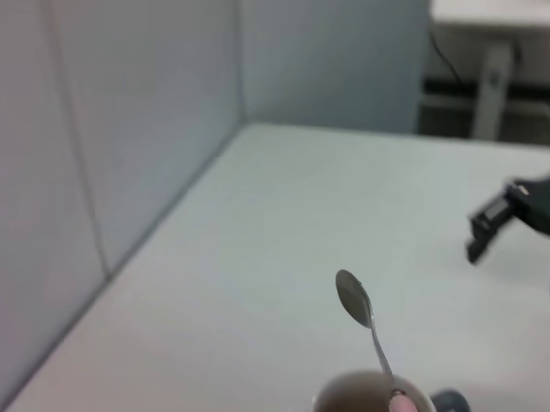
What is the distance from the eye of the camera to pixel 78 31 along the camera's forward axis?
0.51m

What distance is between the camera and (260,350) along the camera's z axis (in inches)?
20.81

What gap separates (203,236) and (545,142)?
5.846 feet

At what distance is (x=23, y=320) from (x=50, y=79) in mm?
205

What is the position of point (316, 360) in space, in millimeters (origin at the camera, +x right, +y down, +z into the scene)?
(36, 135, 516)

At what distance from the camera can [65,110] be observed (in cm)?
50.9

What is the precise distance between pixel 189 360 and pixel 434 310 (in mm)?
231

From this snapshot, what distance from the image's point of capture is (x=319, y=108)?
1.00 meters

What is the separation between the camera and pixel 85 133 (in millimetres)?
540

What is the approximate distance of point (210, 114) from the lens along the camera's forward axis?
79.2cm

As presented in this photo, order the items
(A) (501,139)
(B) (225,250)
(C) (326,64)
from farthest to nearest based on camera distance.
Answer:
(A) (501,139), (C) (326,64), (B) (225,250)

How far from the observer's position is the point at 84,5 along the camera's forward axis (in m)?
0.51

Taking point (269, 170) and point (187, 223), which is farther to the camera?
point (269, 170)

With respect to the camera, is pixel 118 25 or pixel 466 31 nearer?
pixel 118 25

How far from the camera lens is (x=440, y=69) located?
221.8cm

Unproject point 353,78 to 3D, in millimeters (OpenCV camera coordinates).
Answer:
(134, -220, 1013)

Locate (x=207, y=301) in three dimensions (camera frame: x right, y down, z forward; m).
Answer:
(-0.067, 0.095, 0.586)

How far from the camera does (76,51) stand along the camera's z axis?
50.7 centimetres

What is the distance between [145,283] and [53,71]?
23.4cm

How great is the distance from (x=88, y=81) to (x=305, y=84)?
48.8cm

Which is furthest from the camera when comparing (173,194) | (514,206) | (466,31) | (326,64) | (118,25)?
(466,31)

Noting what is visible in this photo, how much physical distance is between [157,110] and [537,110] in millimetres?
2024

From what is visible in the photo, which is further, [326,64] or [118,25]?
[326,64]
